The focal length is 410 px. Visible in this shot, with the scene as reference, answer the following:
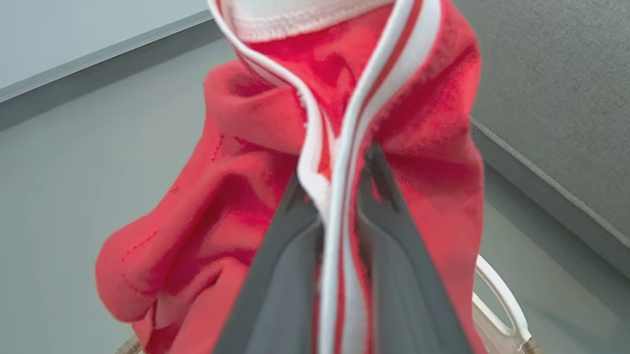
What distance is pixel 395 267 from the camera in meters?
0.068

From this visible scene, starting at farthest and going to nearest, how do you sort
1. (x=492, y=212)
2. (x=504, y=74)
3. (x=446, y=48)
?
(x=492, y=212) > (x=504, y=74) > (x=446, y=48)

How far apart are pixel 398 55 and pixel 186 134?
1.850 ft

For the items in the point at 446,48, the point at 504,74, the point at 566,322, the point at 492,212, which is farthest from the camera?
the point at 492,212

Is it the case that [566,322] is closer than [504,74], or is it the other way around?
[504,74]

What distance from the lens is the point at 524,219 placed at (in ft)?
1.765

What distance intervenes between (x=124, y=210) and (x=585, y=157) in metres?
0.526

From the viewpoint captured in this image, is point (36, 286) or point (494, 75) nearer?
point (494, 75)

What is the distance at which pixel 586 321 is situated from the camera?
466 millimetres

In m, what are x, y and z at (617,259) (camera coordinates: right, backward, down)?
(0.320, -0.426, 0.088)

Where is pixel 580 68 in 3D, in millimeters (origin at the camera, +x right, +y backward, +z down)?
(233, -341, -94)

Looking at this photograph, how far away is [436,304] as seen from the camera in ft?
0.206

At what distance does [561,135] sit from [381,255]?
1.295 feet

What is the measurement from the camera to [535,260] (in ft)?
1.663

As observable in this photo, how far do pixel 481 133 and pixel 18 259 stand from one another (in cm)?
56.7

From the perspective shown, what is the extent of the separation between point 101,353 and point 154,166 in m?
0.235

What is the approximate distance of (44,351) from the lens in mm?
446

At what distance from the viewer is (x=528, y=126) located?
41.3 cm

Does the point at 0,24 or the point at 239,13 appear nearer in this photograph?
the point at 239,13

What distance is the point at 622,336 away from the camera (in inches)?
17.97

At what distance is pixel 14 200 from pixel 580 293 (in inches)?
28.06

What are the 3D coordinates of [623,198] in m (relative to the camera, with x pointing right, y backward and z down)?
(0.286, -0.369, 0.021)

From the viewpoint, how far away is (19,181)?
0.558 m
